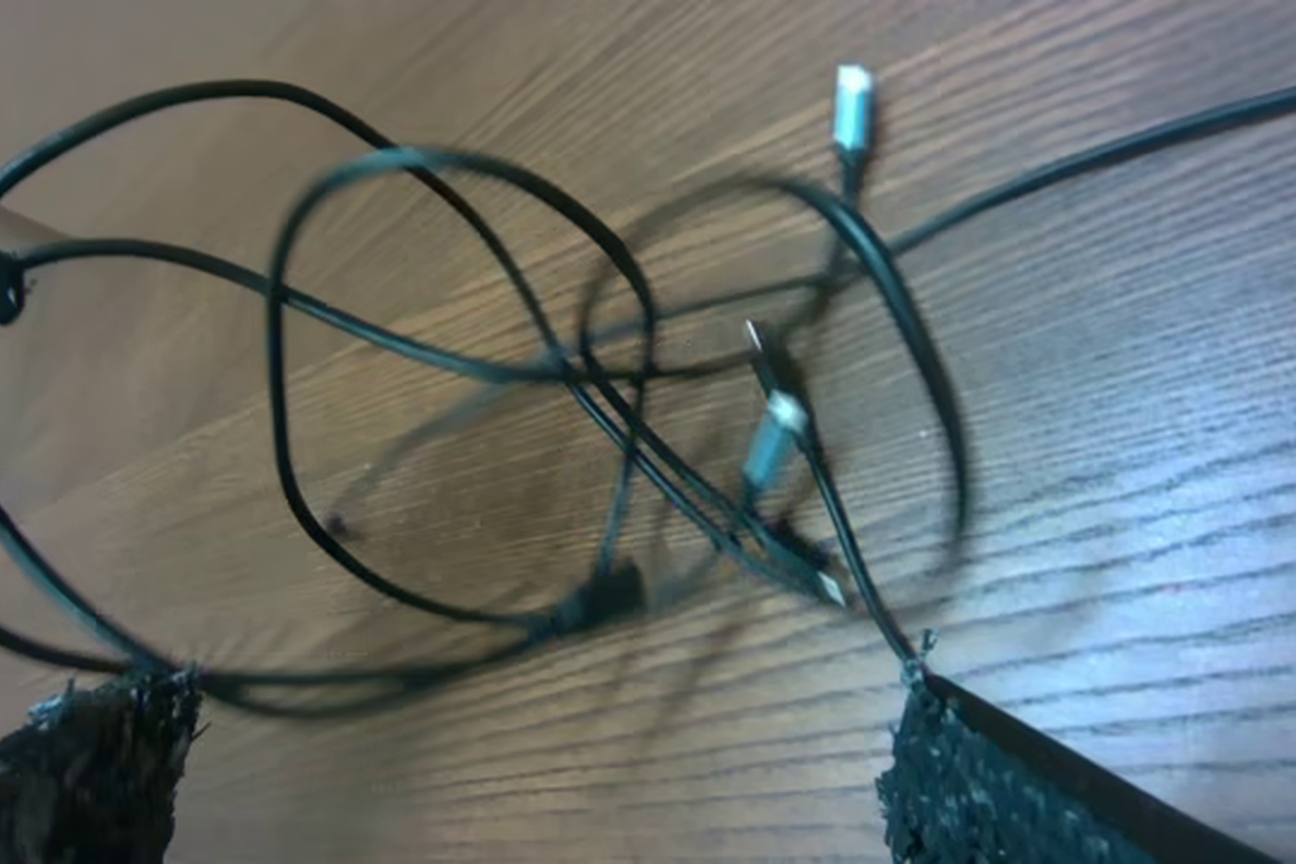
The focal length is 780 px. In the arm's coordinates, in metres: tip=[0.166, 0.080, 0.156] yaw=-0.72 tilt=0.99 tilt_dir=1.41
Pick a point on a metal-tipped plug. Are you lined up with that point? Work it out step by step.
Metal-tipped plug: pixel (853, 80)
Where the gripper would land if it went straight down: (928, 719)
Gap right in the picture ≈ 0.009 m (measured parallel to the ground, though from here the point appears left of the landing spot)
Gap up in the picture ≈ 0.225 m
Picture right, in the arm's axes = (cos(yaw), sin(yaw)) = (cos(-0.72), sin(-0.72)) = (0.752, -0.659)
Picture up, in the arm's axes = (-sin(yaw), cos(yaw)) = (0.659, 0.752)
Move = gap right * picture right + gap up * picture up = 0.009 * (0.752, -0.659) + 0.225 * (0.659, 0.752) = (0.155, 0.163) m
Target = tip + move = (0.166, 0.080) + (0.155, 0.163) = (0.321, 0.243) m
Distance to move = sqrt(0.155^2 + 0.163^2) = 0.225 m
Lined up (within 0.02 m)? 0.225 >= 0.02, so no
